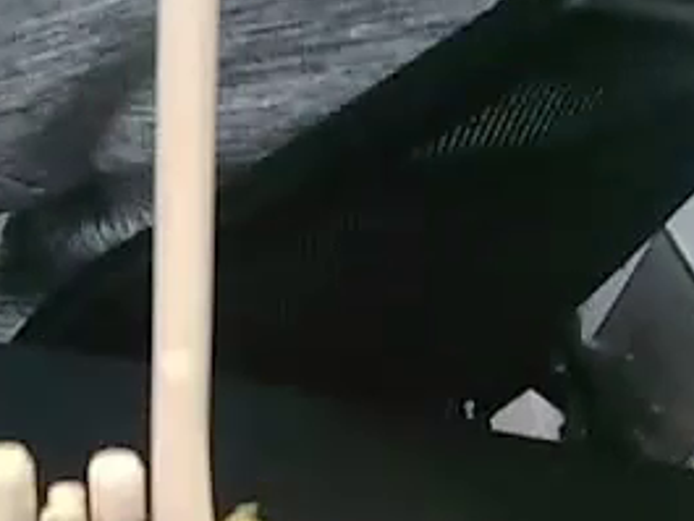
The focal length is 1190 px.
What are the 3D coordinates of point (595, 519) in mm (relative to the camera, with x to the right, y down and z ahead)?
(89, 94, 434)

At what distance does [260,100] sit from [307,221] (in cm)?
5.0

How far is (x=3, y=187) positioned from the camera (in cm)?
41.4

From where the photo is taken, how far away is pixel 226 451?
15.83 inches

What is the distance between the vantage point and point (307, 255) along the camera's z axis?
1.453 feet

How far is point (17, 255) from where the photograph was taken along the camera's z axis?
461 mm

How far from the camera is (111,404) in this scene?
15.92 inches

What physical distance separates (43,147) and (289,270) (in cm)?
10.3

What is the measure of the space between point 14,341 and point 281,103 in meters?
0.14

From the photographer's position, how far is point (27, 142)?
1.305 ft

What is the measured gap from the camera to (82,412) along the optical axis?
0.40 metres

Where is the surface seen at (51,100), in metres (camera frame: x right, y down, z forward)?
(-0.097, -0.052, 0.387)

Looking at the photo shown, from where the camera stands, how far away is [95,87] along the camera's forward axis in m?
0.39

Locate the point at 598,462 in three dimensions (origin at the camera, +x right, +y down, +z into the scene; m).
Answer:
(0.095, 0.077, 0.462)

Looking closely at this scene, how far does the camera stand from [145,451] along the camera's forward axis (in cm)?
39.2
